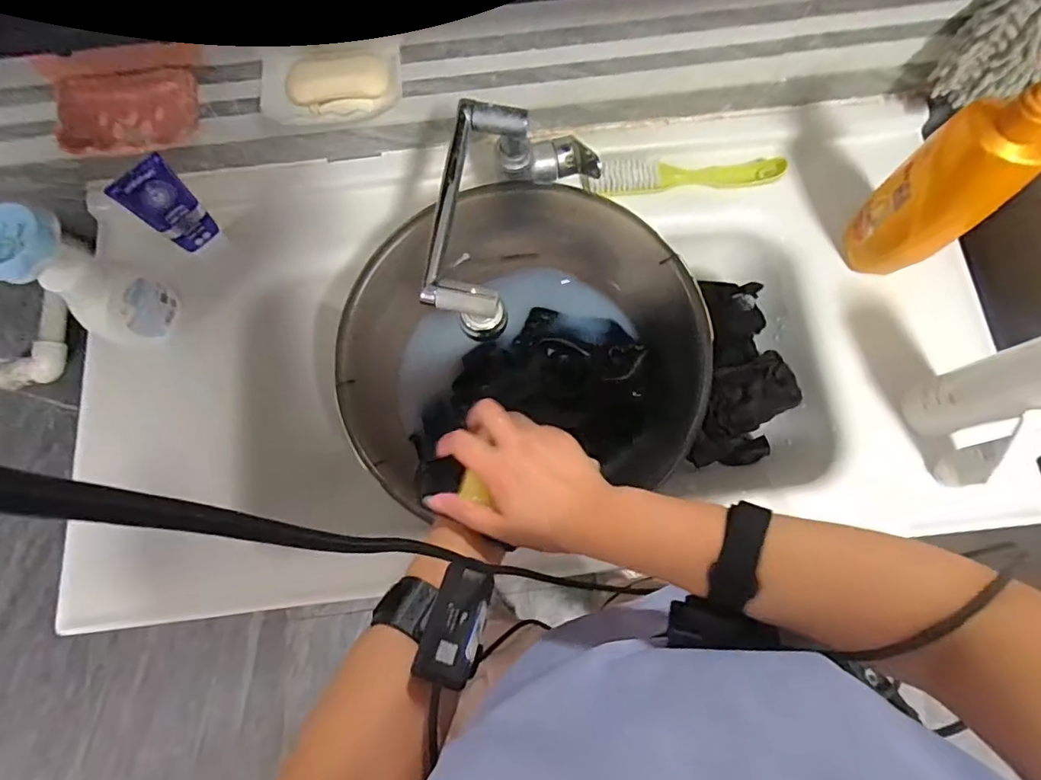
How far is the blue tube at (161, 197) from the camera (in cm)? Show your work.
Edges: (129, 170), (197, 251)
True span ≈ 11.2 cm
Span in the image = √((197 - 129)² + (251 - 170)²) = 106 px
Focal length ≈ 530 px
Distance from the camera = focal length · true span / span in the image = 530 · 11.2 / 106 = 56.0 cm
